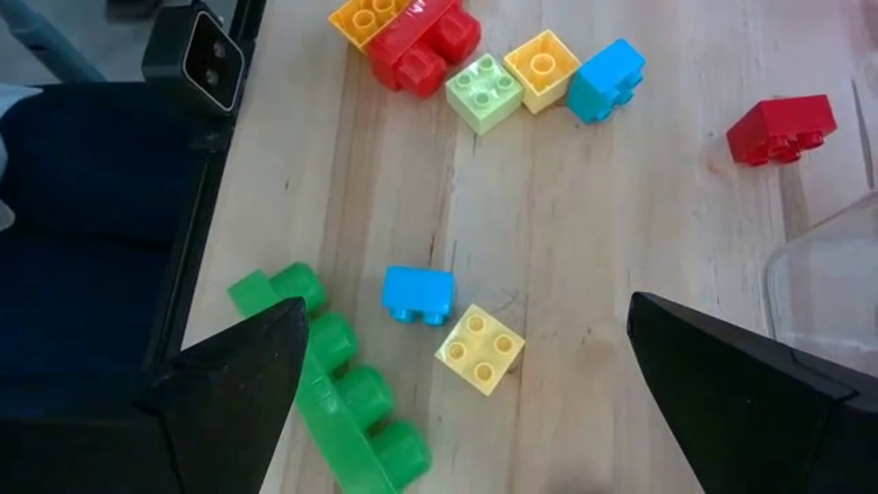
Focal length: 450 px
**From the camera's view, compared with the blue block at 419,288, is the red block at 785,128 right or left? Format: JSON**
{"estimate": "right"}

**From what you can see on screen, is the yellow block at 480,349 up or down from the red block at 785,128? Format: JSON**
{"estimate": "down"}

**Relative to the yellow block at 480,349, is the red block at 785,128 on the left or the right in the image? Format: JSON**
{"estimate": "right"}

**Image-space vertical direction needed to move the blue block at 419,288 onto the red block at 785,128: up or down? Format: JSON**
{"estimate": "up"}

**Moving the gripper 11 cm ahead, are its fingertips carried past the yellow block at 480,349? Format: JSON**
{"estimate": true}

